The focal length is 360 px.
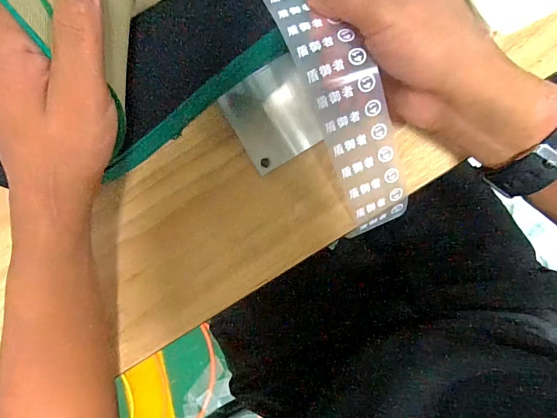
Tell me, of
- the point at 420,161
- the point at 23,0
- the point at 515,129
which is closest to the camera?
the point at 23,0

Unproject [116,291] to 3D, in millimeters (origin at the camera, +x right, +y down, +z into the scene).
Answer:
(-124, 63, 276)

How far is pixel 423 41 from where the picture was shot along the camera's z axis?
0.18 metres

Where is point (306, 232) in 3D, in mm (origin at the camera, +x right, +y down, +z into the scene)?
(21, 18, 267)

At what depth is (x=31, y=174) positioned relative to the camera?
182 millimetres

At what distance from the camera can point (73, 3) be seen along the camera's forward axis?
17.1 centimetres

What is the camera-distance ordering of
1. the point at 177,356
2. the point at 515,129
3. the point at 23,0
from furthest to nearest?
the point at 177,356 > the point at 515,129 > the point at 23,0

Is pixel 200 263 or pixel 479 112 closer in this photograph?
pixel 479 112

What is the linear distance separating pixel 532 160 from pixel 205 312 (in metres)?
0.23

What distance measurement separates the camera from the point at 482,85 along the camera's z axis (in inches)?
7.21

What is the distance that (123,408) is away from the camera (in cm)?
101.9

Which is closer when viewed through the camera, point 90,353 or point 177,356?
point 90,353

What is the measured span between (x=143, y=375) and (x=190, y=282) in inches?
37.01

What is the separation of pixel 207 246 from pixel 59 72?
151 mm

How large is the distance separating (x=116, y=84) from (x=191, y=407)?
1.03m

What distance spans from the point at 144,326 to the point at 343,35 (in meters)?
0.24

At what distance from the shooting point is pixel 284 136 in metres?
0.27

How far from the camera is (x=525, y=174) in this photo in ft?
0.68

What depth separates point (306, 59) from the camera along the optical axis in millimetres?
214

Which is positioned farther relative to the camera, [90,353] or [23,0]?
[90,353]

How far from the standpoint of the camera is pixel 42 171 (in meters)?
0.18

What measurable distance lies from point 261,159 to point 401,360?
0.905 ft

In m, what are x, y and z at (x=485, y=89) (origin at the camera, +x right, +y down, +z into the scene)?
(0.105, -0.061, 0.183)
